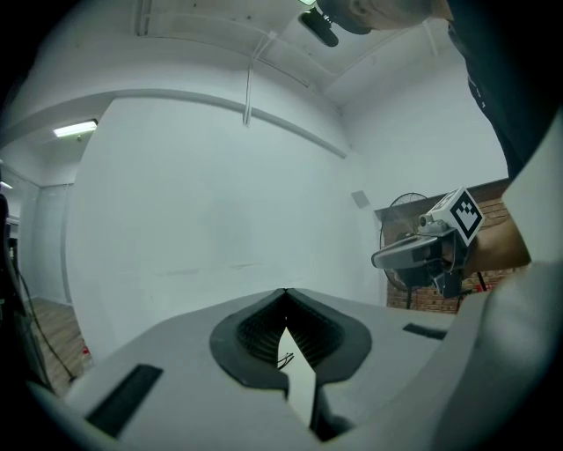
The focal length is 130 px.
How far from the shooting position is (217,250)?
63.4 cm

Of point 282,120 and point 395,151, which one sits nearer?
point 282,120

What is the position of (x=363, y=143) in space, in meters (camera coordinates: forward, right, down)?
(1.395, 1.054, -1.046)

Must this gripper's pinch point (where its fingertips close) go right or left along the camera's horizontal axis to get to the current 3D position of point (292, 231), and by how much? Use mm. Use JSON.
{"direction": "right", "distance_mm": 65}

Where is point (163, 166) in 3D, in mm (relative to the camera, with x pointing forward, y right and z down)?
(523, -617, -299)

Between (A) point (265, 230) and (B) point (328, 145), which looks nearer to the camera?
(A) point (265, 230)

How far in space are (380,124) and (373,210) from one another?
1.105 meters

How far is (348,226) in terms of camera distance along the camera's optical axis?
1289 millimetres

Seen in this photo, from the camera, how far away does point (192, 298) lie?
1.731ft

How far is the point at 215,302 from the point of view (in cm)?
58.2

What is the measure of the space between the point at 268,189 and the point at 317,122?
1061 mm

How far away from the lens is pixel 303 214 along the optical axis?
969mm

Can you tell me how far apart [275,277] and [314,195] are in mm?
707

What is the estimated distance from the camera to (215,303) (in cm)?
57.9

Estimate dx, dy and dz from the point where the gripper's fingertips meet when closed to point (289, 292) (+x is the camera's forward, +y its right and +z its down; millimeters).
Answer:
(-4, -1, 4)

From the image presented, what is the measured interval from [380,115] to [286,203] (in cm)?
175.7

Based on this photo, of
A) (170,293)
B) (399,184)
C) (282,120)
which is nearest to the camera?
(170,293)

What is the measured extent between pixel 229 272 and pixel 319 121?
5.574ft

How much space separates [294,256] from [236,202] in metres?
0.507

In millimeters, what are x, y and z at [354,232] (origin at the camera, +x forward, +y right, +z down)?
(1330, 780, 93)

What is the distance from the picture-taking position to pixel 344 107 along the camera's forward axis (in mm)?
1563

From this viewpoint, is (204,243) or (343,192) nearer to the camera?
(204,243)

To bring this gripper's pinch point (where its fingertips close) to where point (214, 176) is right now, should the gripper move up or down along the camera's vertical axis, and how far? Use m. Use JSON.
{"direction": "up", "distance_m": 0.320}

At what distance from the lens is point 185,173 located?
1.922 ft

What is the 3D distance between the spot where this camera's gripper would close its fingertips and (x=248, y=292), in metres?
0.685

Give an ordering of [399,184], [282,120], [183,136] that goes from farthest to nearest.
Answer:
[399,184] → [282,120] → [183,136]

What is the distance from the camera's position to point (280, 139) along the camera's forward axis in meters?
0.968
